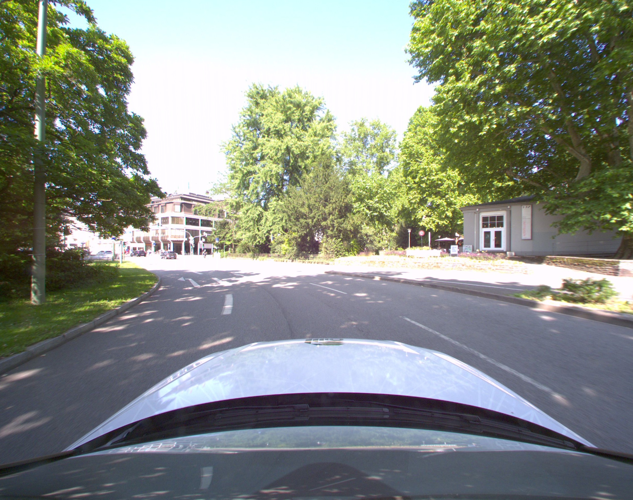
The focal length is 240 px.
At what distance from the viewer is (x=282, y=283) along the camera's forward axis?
34.5ft

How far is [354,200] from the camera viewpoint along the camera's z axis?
29.4m

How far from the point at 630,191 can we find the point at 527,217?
28.3 feet

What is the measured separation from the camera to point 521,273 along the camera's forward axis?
11953mm

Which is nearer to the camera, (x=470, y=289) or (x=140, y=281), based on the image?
(x=470, y=289)

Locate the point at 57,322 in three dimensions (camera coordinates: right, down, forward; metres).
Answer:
(-5.21, 1.44, 4.69)

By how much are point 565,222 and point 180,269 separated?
29023mm

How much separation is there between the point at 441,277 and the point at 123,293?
1268cm

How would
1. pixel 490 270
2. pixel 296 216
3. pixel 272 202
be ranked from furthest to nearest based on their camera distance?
pixel 272 202 > pixel 296 216 > pixel 490 270

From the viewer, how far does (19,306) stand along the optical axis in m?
5.74

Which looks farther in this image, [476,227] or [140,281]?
[476,227]

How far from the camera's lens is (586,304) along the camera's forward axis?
211 inches

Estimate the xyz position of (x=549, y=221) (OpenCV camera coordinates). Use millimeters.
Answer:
(20041, -2369, 20747)

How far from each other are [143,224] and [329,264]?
14994mm

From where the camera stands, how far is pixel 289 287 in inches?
371

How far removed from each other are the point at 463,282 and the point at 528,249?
18.2 metres

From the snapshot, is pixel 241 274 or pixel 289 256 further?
pixel 289 256

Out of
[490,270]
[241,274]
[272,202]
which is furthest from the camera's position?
[272,202]

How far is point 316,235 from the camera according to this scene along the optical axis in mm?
26704

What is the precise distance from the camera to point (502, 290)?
7395 millimetres

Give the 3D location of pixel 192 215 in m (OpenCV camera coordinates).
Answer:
(-36.50, -9.21, 67.37)

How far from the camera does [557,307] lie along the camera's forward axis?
541 centimetres

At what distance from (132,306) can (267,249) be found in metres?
27.5
